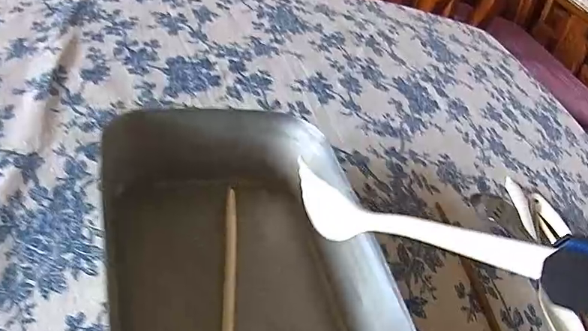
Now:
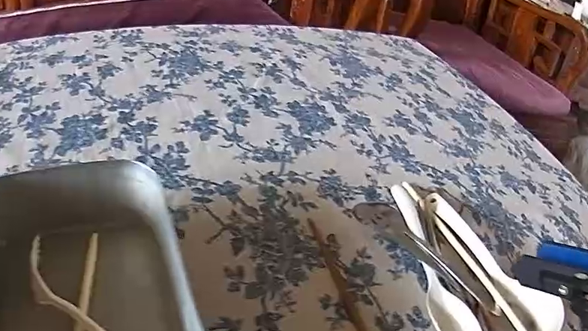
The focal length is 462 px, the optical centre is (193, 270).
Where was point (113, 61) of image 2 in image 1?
[208, 6]
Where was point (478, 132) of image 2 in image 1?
[556, 137]
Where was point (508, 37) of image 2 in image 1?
[557, 41]
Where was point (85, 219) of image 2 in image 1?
[215, 172]
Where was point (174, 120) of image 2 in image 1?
[288, 77]
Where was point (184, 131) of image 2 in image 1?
[301, 91]
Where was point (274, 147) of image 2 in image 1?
[390, 122]
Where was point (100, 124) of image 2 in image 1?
[210, 70]
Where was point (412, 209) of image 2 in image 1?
[523, 206]
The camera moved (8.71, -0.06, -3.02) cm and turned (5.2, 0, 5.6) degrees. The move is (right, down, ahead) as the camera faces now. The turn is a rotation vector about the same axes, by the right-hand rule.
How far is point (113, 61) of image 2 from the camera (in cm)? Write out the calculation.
In image 1: (208, 6)
Lens distortion: too large to triangulate
Depth ≈ 51.5 cm
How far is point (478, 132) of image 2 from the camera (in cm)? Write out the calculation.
In image 1: (556, 137)
Lens distortion: too large to triangulate
Depth ≈ 47.3 cm
